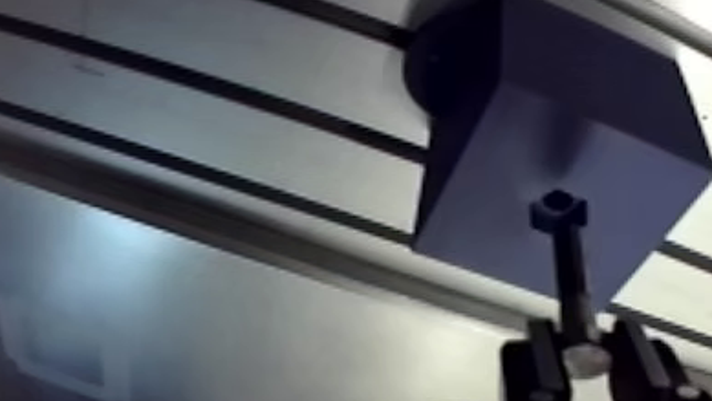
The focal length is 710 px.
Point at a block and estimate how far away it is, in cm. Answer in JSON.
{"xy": [557, 136], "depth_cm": 20.1}
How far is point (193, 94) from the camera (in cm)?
27.7
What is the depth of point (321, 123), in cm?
28.9
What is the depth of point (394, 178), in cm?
30.6
